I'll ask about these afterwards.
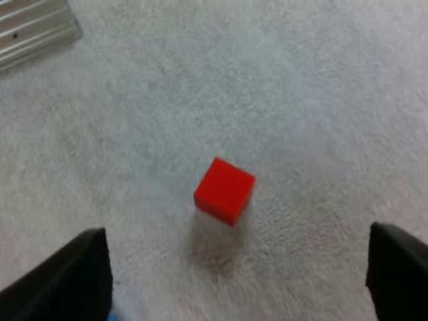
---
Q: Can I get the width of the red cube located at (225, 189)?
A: 41 mm.
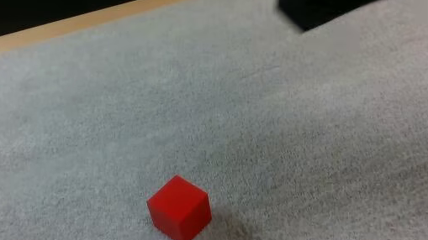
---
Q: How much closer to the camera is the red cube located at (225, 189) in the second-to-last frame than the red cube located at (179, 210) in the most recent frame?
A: 77 mm.
